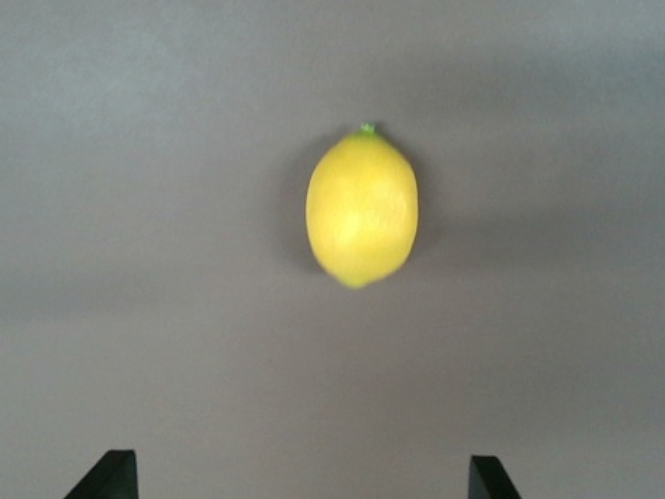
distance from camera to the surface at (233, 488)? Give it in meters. 0.42
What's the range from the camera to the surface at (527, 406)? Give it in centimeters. 40
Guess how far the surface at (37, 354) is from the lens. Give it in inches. 15
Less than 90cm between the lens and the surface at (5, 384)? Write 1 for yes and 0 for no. 1
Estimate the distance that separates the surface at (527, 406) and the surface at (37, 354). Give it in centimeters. 35
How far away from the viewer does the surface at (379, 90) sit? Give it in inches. 14
